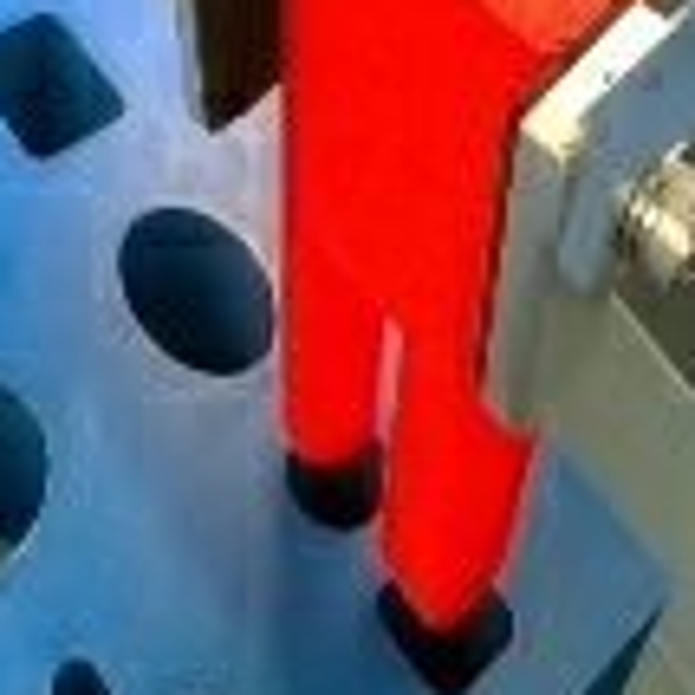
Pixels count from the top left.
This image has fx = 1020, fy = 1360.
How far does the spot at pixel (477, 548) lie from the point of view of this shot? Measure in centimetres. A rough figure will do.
16 centimetres.
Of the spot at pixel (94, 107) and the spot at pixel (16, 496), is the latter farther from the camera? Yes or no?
No.
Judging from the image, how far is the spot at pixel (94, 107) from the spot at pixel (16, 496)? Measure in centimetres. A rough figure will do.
9 centimetres.
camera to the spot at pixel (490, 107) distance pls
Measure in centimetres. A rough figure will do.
11 centimetres.
